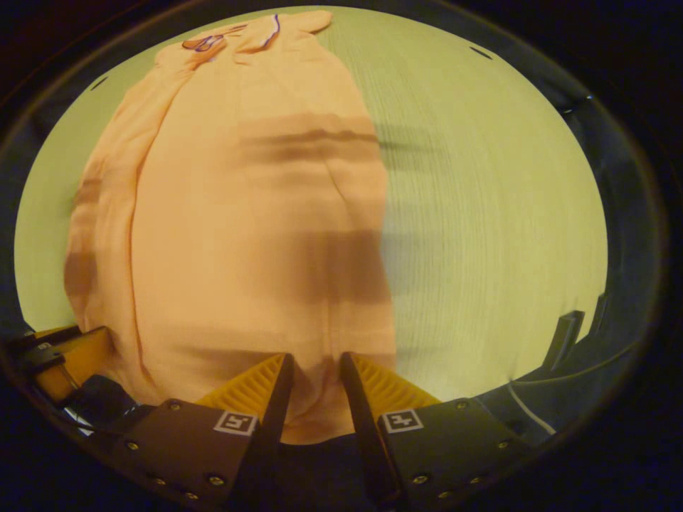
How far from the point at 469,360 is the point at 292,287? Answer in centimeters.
Taking depth into account, the point at 292,287 and the point at 469,360 are 14.6 centimeters apart.
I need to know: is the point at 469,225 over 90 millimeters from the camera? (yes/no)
yes
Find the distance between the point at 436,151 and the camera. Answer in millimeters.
The distance between the lens and the point at 436,151 is 139 millimeters.
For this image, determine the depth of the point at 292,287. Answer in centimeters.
The distance between the lens and the point at 292,287 is 12.2 centimeters.
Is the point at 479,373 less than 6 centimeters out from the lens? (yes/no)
no
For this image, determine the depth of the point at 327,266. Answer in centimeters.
From where the picture was taken, the point at 327,266 is about 12.5 centimeters away.
